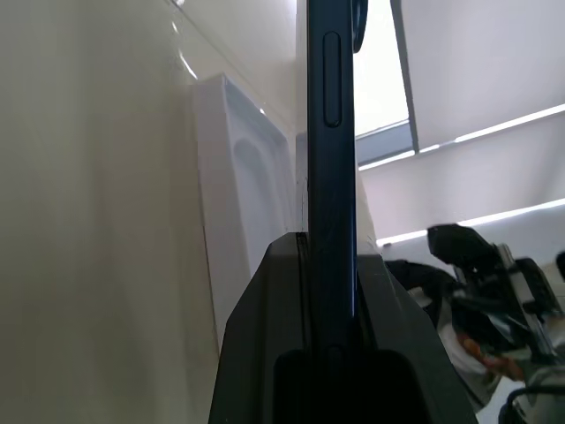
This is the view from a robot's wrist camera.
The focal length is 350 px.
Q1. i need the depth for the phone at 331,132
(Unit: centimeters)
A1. 6.7 centimeters

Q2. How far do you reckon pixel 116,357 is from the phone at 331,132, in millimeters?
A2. 97 millimeters

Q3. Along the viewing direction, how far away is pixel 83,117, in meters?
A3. 0.122 meters

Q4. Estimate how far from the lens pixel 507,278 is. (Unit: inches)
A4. 9.6 inches

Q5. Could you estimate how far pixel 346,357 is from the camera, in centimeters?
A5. 6.2 centimeters

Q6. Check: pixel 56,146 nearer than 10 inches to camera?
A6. yes

